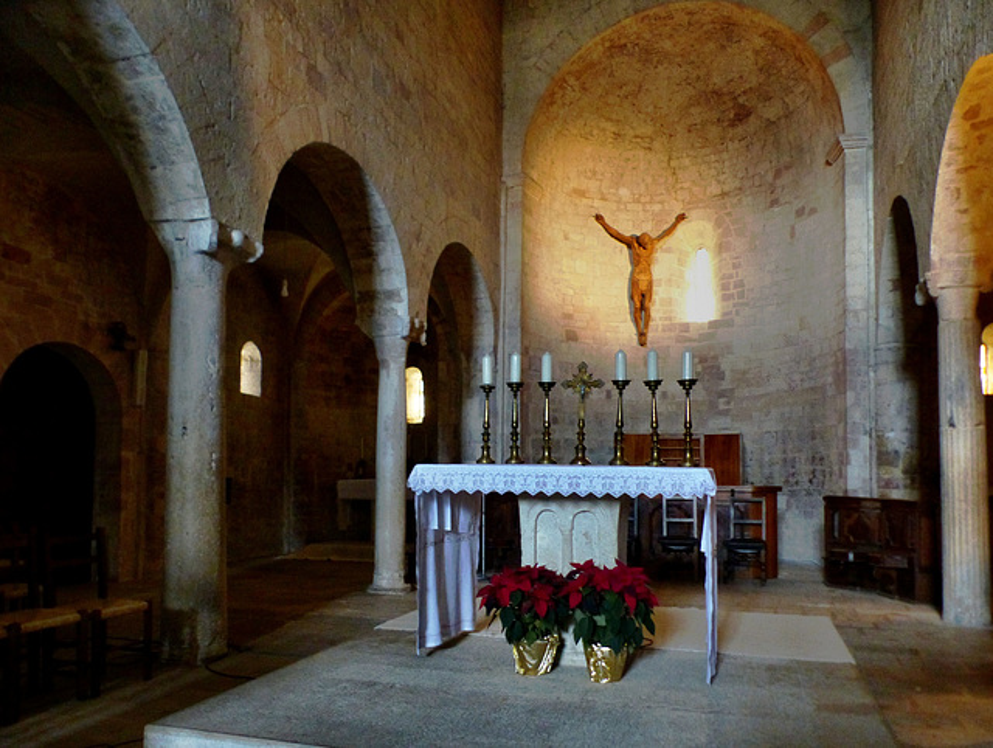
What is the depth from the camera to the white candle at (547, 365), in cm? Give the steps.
Edges: (546, 351), (546, 382)
True size across the view: about 22.4 cm
Size in the image = 382 - 351 = 31 px
Focal length: about 870 px
Depth = focal length * true size / size in the image = 870 * 22.4 / 31 = 628.6 cm
